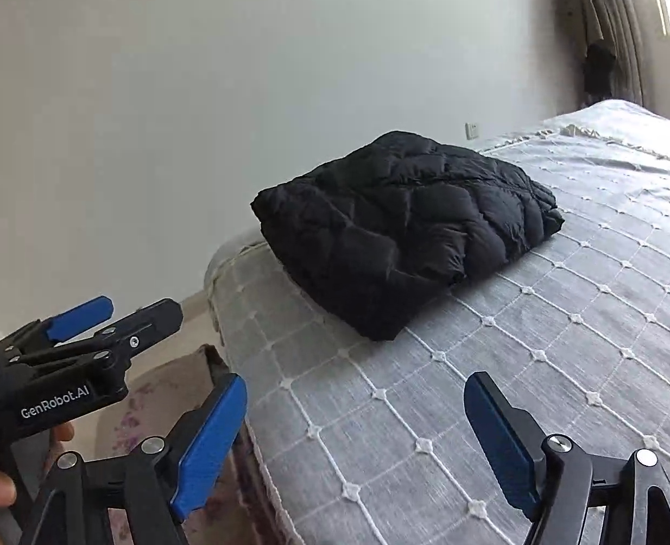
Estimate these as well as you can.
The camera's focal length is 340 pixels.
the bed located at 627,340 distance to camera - 0.230 m
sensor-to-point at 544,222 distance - 0.377 m
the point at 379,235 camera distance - 0.338 m
